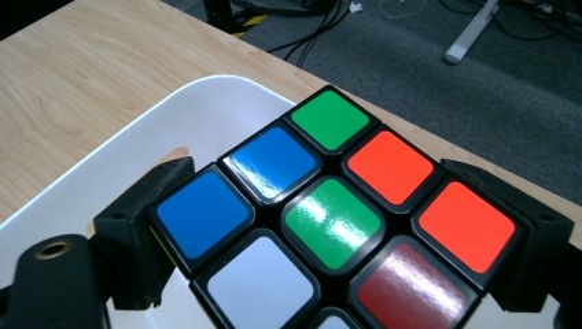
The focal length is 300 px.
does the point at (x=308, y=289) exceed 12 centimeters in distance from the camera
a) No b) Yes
a) No
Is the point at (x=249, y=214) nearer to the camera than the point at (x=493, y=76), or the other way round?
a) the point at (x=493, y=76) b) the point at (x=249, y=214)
b) the point at (x=249, y=214)
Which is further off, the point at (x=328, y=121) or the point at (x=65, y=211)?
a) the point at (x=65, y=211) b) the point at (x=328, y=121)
a) the point at (x=65, y=211)
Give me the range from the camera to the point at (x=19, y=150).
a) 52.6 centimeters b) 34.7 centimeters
b) 34.7 centimeters
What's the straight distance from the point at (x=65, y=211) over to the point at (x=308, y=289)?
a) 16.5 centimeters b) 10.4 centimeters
a) 16.5 centimeters
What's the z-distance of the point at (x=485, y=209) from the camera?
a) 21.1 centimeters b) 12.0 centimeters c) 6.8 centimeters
c) 6.8 centimeters
